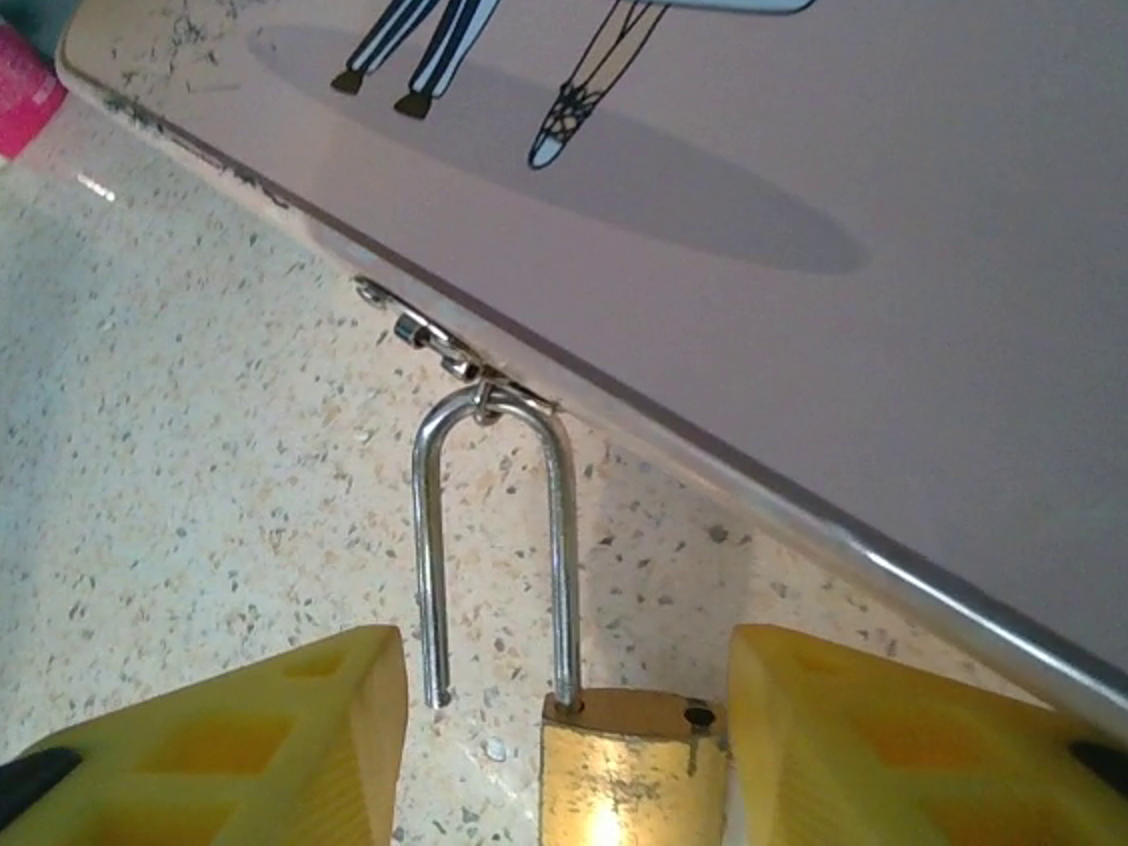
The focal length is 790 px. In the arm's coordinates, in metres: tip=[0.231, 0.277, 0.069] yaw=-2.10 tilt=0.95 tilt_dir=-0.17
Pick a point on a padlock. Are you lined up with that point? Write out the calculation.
Padlock: at (635, 767)
Going straight down, the gripper lands at: (691, 676)
Gap right in the picture ≈ -0.005 m
Gap up in the picture ≈ -0.013 m
Picture right, in the arm's axes = (cos(yaw), sin(yaw)) = (cos(-2.10), sin(-2.10)) = (-0.505, -0.863)
Picture up, in the arm's axes = (-sin(yaw), cos(yaw)) = (0.863, -0.505)
Move = gap right * picture right + gap up * picture up = -0.005 * (-0.505, -0.863) + (-0.013) * (0.863, -0.505) = (-0.009, 0.011) m
New position = tip + move = (0.231, 0.277) + (-0.009, 0.011) = (0.222, 0.288) m
Length of the move = sqrt((-0.009)^2 + 0.011^2) = 0.014 m
Lined up (within 0.02 m)? 0.014 < 0.02, so yes
